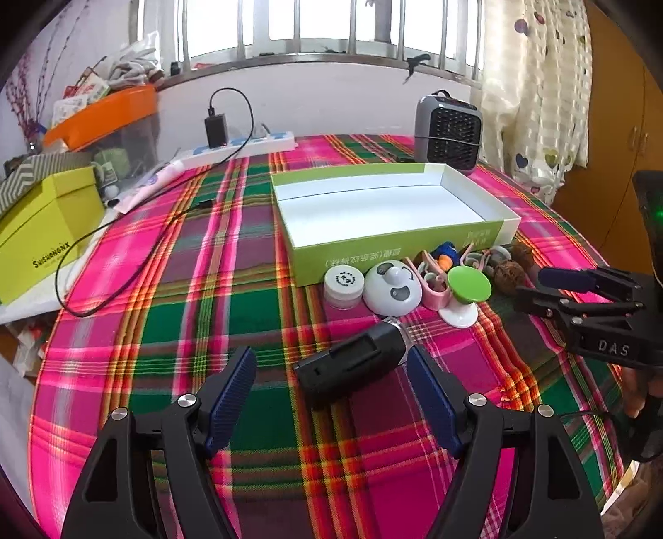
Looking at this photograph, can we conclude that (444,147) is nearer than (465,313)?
No

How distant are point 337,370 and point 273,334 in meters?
0.057

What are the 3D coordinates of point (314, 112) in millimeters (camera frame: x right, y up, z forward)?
(-42, 434, 549)

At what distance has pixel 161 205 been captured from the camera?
299 mm

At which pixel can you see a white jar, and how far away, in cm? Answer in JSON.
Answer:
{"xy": [343, 284], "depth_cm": 16.8}

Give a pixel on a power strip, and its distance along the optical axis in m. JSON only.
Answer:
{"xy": [248, 150], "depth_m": 0.421}

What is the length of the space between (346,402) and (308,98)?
0.659 metres

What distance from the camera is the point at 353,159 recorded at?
15.70 inches

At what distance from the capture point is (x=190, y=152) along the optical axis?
0.414 meters

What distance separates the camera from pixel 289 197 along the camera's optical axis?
0.285 metres

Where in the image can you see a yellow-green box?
(45, 231)

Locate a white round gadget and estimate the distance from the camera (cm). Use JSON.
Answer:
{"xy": [394, 290], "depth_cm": 16.5}

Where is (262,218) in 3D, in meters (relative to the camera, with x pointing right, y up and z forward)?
(-0.072, 0.067, 0.258)

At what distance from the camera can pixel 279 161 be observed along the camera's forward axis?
1.289ft

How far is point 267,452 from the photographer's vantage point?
108 mm

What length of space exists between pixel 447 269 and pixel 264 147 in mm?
405

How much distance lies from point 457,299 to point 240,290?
0.516 ft

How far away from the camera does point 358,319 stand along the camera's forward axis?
17.0 cm

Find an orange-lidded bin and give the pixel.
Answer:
(103, 116)

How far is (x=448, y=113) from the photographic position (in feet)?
0.959

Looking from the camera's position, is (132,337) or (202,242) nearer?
(132,337)

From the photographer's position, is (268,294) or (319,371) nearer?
(319,371)
